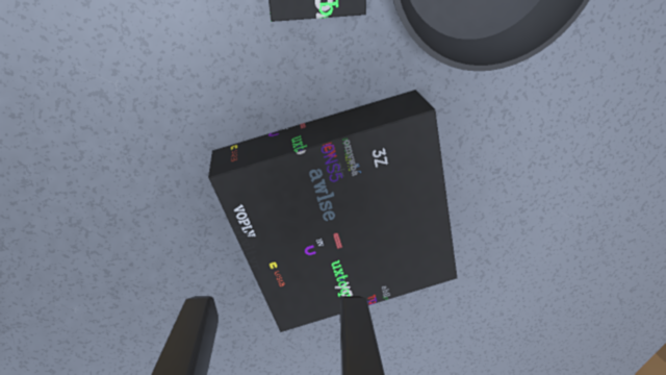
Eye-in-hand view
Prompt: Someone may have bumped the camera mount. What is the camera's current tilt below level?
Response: Around 58 deg

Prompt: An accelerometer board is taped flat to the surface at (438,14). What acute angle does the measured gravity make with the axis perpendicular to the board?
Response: Around 0 deg

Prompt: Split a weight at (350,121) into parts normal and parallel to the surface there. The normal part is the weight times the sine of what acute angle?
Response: Around 0 deg

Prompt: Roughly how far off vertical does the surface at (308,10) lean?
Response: Around 90 deg

